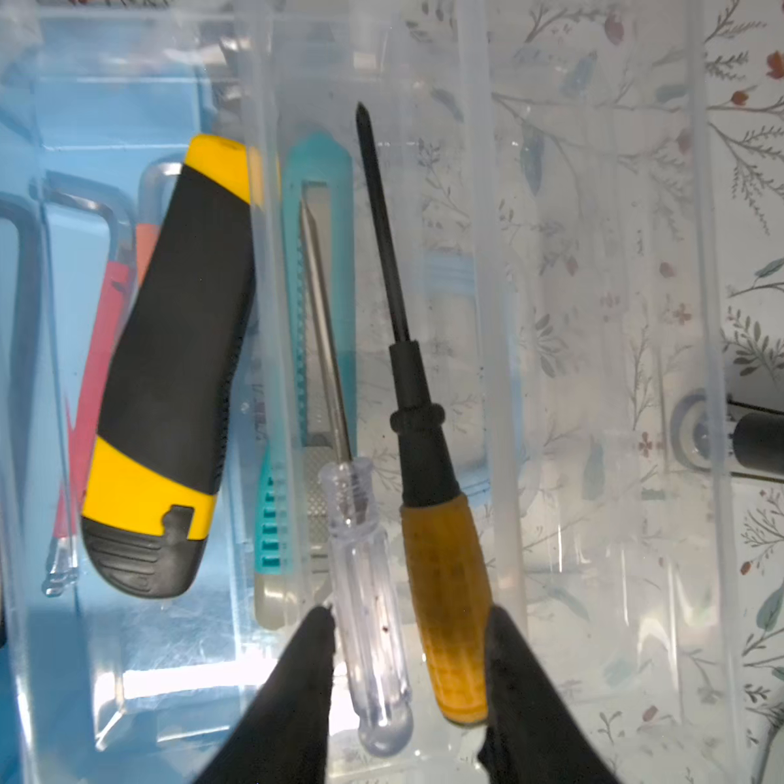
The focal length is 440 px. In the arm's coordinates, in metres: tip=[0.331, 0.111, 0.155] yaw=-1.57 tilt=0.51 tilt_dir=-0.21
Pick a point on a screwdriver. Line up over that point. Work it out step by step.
Screwdriver: at (452, 597)
Spot straight below the gripper: (393, 580)
Gap right in the picture ~ 0.015 m
Gap up in the picture ~ -0.002 m
Picture right, in the arm's axes = (cos(yaw), sin(yaw)) = (cos(-1.57), sin(-1.57)) = (0.001, -1.000)
Picture up, in the arm's axes = (-sin(yaw), cos(yaw)) = (1.000, 0.001)
Move = gap right * picture right + gap up * picture up = 0.015 * (0.001, -1.000) + (-0.002) * (1.000, 0.001) = (-0.002, -0.015) m
Target = tip + move = (0.331, 0.111) + (-0.002, -0.015) = (0.329, 0.096) m
Distance to move = sqrt((-0.002)**2 + (-0.015)**2) = 0.015 m
Lined up to begin with (within 0.02 m)? 0.015 < 0.02, so yes
